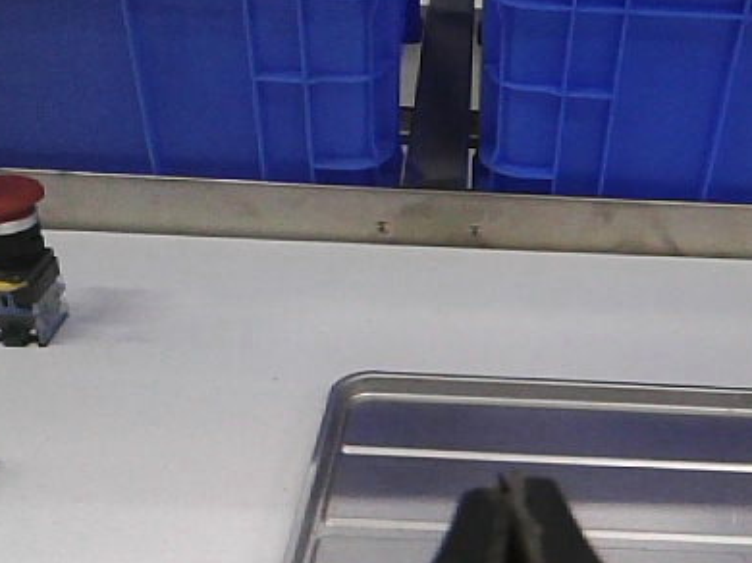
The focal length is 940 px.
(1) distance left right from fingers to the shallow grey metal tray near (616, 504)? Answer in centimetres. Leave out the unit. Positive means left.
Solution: -4.6
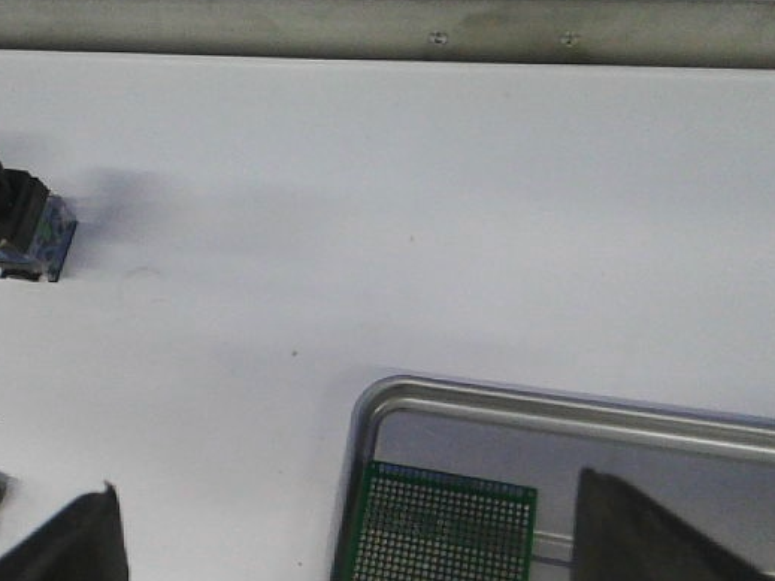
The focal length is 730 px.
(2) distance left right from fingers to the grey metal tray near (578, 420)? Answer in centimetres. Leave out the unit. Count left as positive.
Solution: -8.4
